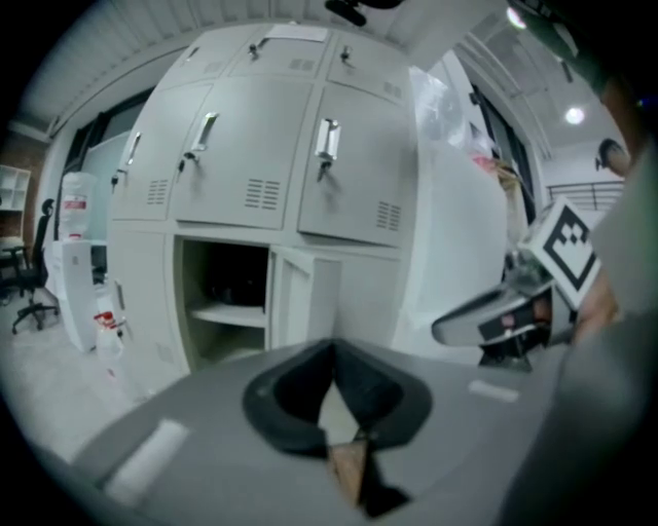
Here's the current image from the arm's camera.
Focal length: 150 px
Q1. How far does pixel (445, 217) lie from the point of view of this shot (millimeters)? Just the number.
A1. 347

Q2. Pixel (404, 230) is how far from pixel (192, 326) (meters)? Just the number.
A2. 0.654

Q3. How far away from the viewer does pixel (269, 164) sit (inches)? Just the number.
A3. 11.3

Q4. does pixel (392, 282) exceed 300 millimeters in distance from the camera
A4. Yes

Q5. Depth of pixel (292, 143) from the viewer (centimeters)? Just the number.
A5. 29.1

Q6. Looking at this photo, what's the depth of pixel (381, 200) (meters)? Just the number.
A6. 0.346

